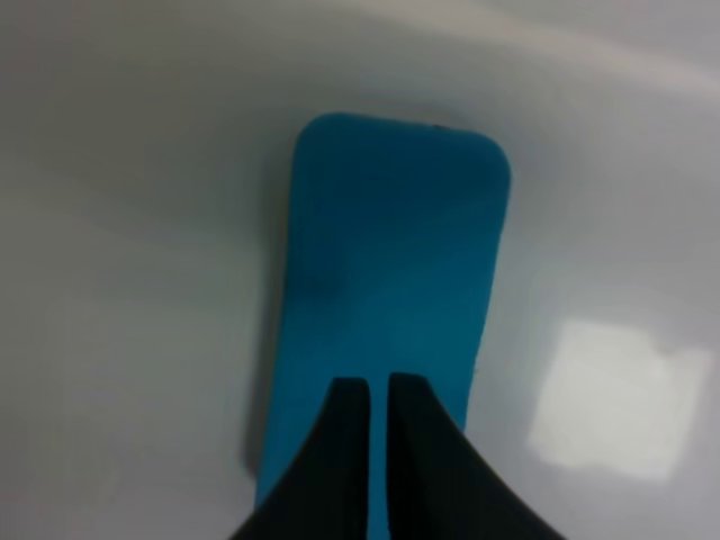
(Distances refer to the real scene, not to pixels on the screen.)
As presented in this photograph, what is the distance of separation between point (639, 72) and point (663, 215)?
0.149 feet

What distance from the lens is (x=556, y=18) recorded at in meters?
0.208

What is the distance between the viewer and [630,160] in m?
0.218

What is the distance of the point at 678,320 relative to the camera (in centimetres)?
22.7

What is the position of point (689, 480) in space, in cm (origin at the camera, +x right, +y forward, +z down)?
(11.2, 23.8, 7.2)

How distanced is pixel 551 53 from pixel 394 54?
49mm

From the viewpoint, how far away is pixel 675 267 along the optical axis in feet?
0.739

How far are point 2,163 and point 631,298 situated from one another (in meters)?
0.199

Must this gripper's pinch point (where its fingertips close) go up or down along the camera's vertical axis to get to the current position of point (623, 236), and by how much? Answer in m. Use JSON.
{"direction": "up", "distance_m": 0.041}

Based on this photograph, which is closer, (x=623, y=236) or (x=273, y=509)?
(x=273, y=509)

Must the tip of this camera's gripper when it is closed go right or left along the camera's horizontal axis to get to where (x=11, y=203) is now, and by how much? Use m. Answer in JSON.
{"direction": "left", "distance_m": 0.107}

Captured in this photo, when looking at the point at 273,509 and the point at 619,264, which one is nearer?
the point at 273,509

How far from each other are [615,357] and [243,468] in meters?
0.127

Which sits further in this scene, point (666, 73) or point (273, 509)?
point (666, 73)

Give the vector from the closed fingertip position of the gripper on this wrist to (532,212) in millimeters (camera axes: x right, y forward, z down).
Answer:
(52, 98, -49)

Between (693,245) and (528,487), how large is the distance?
0.169m

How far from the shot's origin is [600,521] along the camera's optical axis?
239 mm

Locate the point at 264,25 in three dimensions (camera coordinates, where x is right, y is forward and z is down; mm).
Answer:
(-28, 199, -71)

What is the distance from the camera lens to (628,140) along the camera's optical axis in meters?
0.217

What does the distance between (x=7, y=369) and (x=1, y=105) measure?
8.1 cm

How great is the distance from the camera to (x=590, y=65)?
0.693 ft

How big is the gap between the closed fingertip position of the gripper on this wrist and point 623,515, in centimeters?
15.9

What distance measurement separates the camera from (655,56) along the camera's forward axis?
212 mm

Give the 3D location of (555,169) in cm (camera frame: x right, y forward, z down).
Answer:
(6.0, 21.6, -3.2)

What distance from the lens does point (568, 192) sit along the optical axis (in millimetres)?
218
